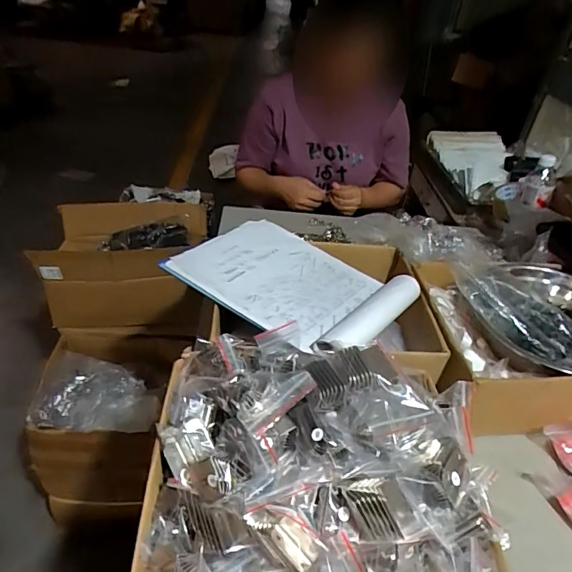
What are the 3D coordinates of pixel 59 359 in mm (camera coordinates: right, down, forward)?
(-585, 190, 1138)

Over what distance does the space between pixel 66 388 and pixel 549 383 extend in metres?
0.916

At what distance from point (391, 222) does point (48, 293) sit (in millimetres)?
951

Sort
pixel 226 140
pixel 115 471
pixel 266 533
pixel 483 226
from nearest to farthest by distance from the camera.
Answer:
1. pixel 266 533
2. pixel 115 471
3. pixel 483 226
4. pixel 226 140

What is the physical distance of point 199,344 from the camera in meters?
0.524

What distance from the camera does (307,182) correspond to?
1095 millimetres

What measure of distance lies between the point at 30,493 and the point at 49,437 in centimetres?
54.4

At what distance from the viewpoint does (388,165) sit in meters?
1.109

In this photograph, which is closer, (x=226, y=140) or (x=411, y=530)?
(x=411, y=530)

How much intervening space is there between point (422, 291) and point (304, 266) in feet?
0.580

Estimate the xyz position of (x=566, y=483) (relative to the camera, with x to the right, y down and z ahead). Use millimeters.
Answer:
(355, 250, 558)

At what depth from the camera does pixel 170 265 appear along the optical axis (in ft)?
2.112

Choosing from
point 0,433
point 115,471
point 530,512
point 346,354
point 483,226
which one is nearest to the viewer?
point 346,354

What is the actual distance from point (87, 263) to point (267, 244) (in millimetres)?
630

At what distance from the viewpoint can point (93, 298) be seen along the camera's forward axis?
1.202 m

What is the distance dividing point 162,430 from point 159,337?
2.587 feet

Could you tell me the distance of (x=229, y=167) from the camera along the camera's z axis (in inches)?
105.86

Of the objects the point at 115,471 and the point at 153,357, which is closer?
the point at 115,471

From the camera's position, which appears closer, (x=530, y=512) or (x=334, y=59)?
(x=530, y=512)

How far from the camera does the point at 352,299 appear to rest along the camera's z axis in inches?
24.14

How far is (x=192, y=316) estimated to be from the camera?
1207 mm

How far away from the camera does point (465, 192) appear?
1190 millimetres

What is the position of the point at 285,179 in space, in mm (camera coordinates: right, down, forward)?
(-2, -268, 1116)
